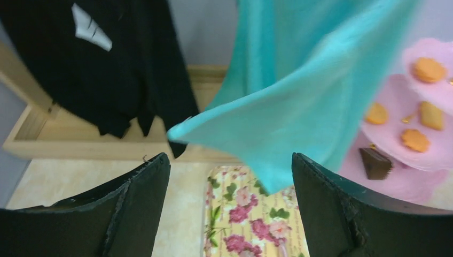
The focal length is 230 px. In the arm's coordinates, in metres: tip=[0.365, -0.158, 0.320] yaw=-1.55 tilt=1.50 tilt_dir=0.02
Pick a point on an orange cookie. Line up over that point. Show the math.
Orange cookie: pixel (415, 141)
Spot straight below the gripper: (226, 243)
Error right in the image ≈ 0.308 m
Error up in the image ≈ 0.132 m
Image right, in the arm's axes = (cos(yaw), sin(yaw)) = (cos(-1.55), sin(-1.55)) = (0.021, -1.000)
Image up, in the arm's axes = (-sin(yaw), cos(yaw)) = (1.000, 0.021)
Move = error right * image right + error up * image up = 0.308 * (0.021, -1.000) + 0.132 * (1.000, 0.021) = (0.138, -0.305) m
Goal = tip + move = (0.365, -0.158) + (0.138, -0.305) = (0.503, -0.463) m
Length of the move = sqrt(0.138^2 + (-0.305)^2) = 0.335 m
Lined up already (within 0.02 m)? 0.335 >= 0.02, so no
